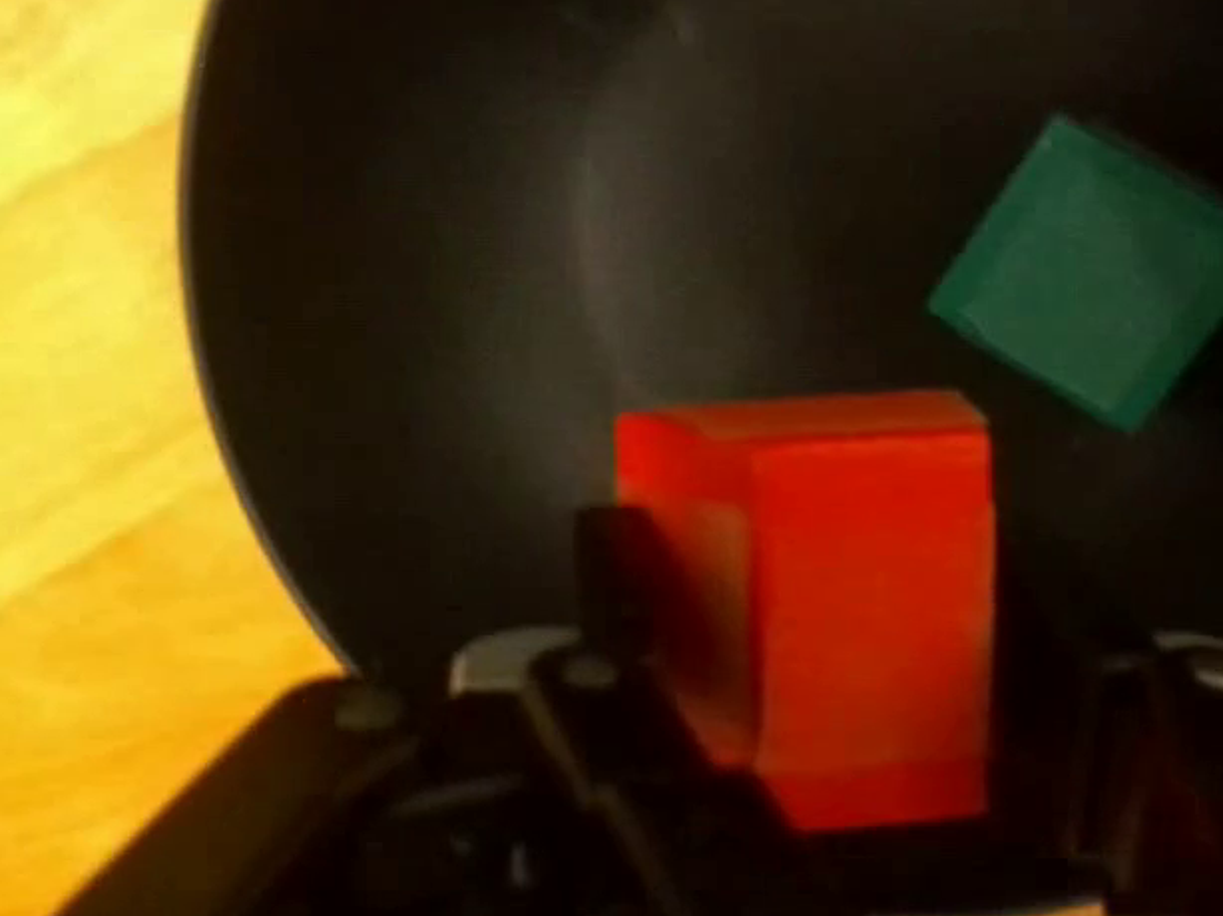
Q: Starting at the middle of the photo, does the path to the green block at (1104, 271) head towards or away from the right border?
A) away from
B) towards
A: B
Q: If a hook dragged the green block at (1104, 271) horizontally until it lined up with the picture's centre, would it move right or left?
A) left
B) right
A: A
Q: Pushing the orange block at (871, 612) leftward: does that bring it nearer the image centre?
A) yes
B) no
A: A
